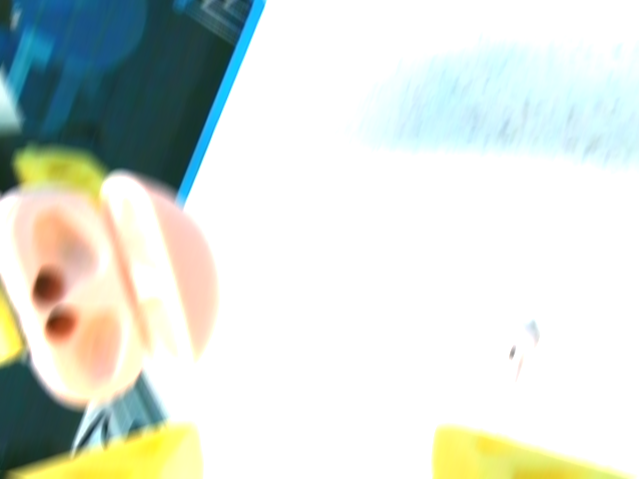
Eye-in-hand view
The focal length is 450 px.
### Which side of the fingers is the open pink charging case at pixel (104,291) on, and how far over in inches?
1.8 in left

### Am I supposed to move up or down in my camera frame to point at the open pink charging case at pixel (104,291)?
up

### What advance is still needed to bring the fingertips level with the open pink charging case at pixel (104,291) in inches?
0.6 in

